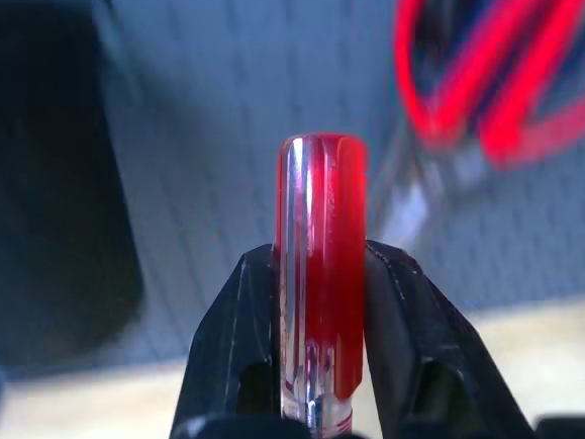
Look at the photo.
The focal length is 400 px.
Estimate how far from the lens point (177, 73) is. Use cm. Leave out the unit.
17.8
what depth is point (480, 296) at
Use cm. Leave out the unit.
31.5
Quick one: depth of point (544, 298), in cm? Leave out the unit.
32.9
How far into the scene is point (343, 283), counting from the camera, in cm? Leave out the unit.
9.1
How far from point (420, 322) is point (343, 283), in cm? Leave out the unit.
2.4
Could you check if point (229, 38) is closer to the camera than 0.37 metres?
Yes
